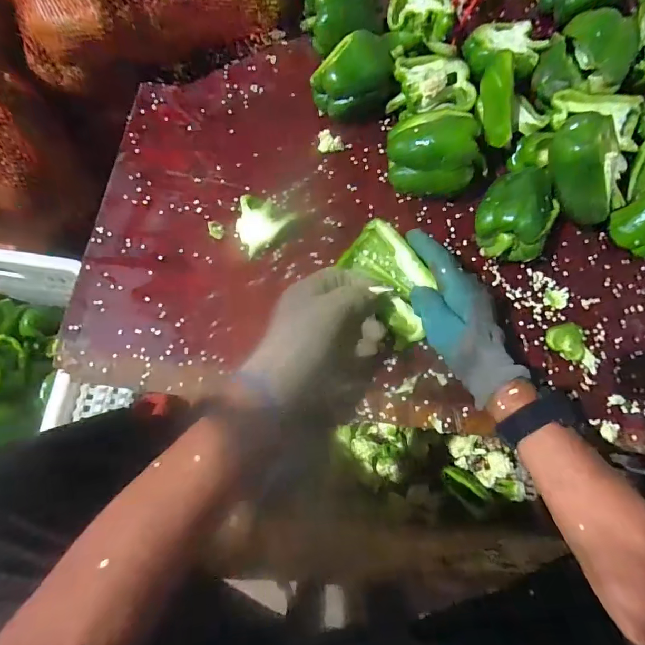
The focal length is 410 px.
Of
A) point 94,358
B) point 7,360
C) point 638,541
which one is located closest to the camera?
point 638,541

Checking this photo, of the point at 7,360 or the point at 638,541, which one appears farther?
the point at 7,360

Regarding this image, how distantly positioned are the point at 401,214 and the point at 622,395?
305 mm

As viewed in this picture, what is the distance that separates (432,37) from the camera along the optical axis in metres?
0.514

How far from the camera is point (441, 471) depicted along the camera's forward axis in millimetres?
708

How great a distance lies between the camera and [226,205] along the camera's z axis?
1.553ft

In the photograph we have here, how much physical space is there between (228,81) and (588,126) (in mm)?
411

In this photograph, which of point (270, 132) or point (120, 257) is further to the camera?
point (270, 132)

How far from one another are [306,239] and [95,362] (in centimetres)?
25.4

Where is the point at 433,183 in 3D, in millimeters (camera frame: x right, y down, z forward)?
(120, -149, 445)

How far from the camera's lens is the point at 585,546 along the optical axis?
0.294 meters

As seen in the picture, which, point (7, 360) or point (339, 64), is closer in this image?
point (339, 64)

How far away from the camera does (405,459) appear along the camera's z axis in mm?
711

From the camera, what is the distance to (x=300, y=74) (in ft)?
1.721

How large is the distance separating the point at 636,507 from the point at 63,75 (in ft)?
2.368

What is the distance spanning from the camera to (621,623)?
0.272m

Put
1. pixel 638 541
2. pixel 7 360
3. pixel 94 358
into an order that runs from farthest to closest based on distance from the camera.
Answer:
pixel 7 360
pixel 94 358
pixel 638 541

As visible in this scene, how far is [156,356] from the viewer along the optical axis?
0.425 m

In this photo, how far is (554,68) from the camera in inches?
19.35

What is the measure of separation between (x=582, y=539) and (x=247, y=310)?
0.346m

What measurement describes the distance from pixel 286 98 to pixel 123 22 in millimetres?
186

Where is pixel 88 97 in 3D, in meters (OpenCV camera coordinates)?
(-0.305, -0.293, 0.540)

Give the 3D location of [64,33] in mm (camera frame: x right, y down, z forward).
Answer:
(-277, -309, 444)
